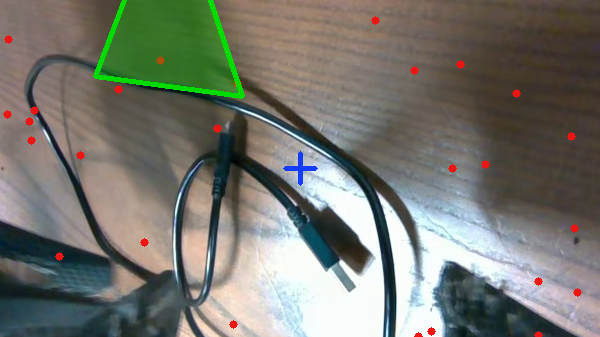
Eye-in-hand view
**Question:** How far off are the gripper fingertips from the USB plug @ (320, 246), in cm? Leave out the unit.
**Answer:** 5

